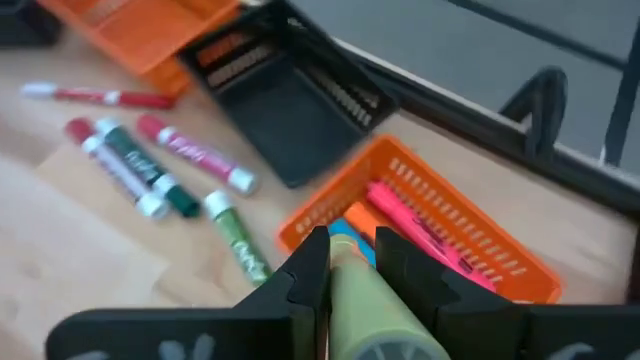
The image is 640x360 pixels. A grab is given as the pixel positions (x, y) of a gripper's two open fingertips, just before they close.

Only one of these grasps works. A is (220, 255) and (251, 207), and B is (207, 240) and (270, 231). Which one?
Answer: A

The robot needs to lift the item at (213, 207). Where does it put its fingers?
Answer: [[214, 257], [262, 215]]

